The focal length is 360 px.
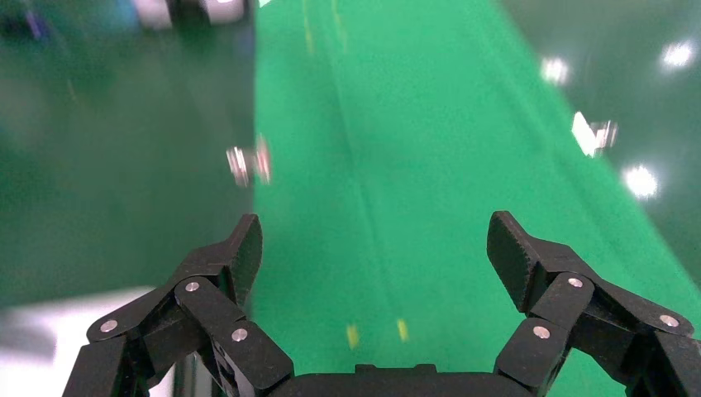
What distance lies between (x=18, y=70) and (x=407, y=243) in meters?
2.114

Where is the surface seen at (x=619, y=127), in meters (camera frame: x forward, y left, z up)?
(0.616, -0.460, 0.129)

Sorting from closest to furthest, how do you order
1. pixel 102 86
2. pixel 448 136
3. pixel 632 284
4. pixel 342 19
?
pixel 632 284, pixel 448 136, pixel 342 19, pixel 102 86

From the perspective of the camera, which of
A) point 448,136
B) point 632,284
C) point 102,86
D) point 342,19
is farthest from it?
point 102,86

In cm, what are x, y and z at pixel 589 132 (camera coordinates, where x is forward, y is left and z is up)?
(61.3, -40.6, 12.0)

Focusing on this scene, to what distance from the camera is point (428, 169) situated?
581mm

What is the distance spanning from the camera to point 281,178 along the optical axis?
57.4 centimetres

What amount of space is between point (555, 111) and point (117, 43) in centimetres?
197.3

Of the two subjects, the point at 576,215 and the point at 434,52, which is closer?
the point at 576,215

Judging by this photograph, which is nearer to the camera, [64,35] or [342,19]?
[342,19]

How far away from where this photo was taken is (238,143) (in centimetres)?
62.7

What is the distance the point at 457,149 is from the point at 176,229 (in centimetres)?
47.1

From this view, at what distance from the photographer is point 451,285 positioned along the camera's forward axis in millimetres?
478

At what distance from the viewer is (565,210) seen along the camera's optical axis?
1.751ft

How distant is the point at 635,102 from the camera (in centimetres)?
64.7

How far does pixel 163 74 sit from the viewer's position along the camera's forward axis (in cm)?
161.4

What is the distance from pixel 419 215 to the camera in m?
0.536

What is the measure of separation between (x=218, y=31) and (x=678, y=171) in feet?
6.115

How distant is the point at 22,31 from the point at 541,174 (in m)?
2.494

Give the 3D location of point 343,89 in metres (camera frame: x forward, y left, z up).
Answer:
(0.685, 0.018, 0.214)

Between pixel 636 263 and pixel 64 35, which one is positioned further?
pixel 64 35

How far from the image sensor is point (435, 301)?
0.468 metres

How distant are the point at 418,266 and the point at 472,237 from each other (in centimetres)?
9.1
